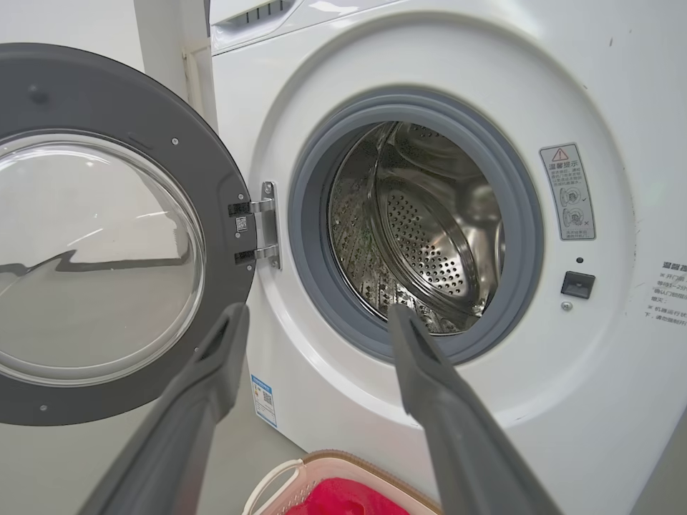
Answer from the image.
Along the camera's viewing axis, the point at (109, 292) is 389 mm out.
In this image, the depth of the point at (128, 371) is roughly 431 mm.
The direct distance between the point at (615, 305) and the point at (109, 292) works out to 508 mm.
